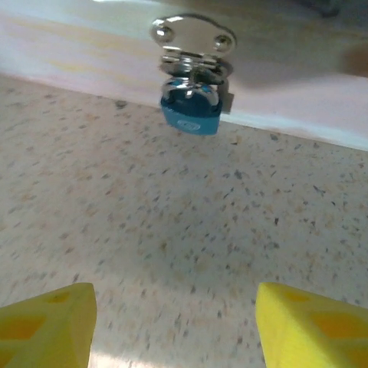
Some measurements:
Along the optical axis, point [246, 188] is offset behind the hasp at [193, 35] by 70mm.
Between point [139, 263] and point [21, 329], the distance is 80mm.
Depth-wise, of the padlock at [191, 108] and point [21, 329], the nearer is point [21, 329].
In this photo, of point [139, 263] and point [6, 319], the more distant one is point [139, 263].
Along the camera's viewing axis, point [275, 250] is 148mm out.
